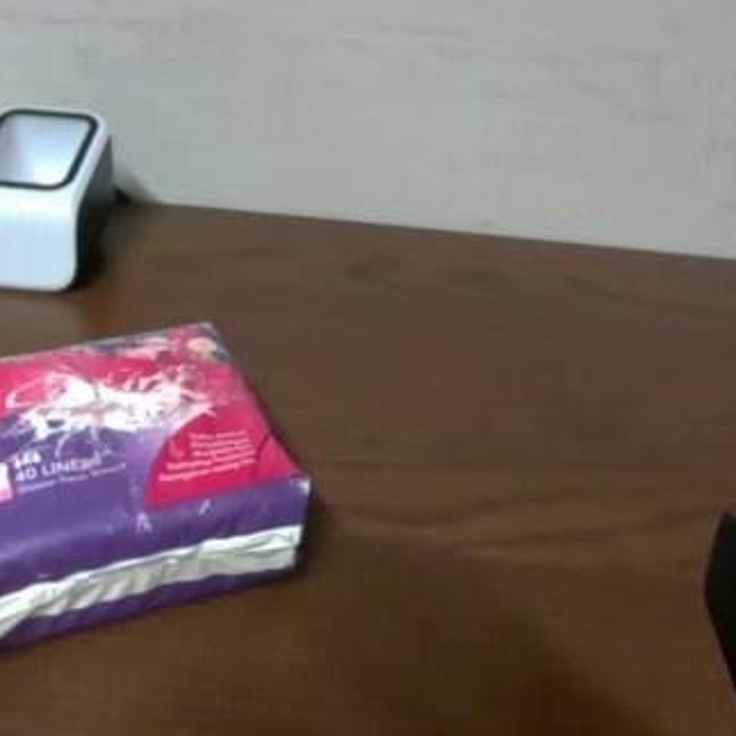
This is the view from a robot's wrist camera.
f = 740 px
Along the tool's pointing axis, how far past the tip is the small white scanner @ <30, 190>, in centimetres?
38.2 cm.
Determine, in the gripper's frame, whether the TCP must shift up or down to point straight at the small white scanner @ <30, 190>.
In gripper coordinates, the vertical direction toward the small white scanner @ <30, 190> is down.
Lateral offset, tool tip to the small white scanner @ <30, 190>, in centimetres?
Roughly 18.4 cm left for the small white scanner @ <30, 190>.
